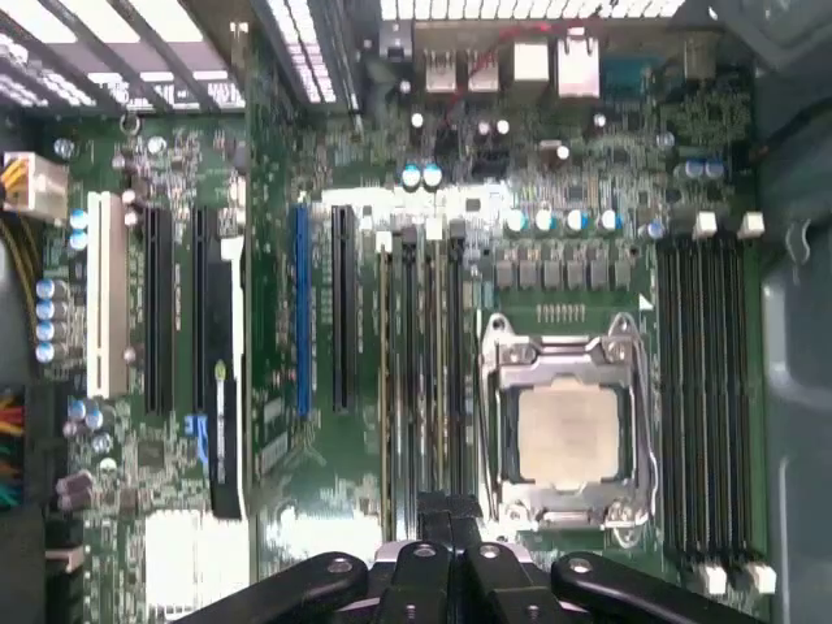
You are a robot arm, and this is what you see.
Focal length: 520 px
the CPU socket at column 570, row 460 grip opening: 7 cm
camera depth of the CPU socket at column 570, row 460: 22 cm
